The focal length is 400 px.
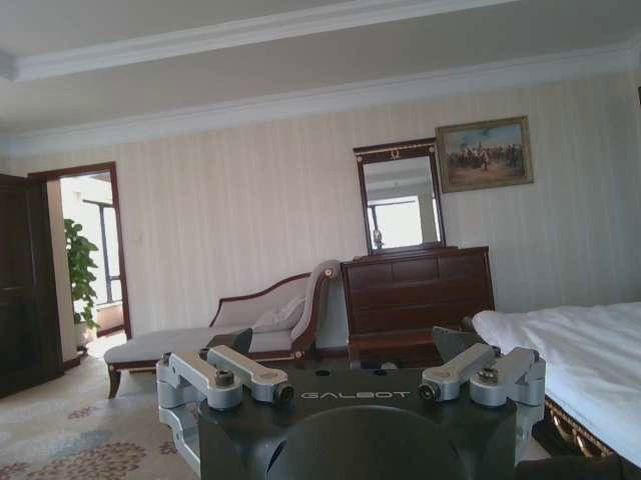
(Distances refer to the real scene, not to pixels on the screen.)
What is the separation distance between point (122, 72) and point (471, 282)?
3080mm

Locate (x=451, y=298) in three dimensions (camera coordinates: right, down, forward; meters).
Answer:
(0.995, 0.412, 3.046)

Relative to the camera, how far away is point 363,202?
3.532 meters

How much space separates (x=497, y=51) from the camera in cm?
326.8

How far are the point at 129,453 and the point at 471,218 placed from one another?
3.063m

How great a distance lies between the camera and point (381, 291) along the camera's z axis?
3.096m

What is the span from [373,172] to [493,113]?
1.197 metres

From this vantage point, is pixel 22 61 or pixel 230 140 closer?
pixel 22 61

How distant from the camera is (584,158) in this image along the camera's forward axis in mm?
3442

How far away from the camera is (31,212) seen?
11.974 ft

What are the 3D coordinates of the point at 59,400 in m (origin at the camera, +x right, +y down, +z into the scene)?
(-2.034, 1.205, 3.032)

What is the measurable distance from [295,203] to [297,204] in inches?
0.82

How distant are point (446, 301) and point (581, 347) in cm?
202.8

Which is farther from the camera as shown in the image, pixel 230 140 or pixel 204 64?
pixel 230 140

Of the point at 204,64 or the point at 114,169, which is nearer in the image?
the point at 204,64

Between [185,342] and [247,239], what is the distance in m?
1.109

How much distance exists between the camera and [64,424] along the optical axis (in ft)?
8.253

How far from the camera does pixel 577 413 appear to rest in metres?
0.778

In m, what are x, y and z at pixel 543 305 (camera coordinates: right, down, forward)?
(1.932, 0.527, 3.431)

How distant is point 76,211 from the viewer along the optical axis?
400.9 centimetres

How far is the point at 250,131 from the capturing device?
12.092 ft
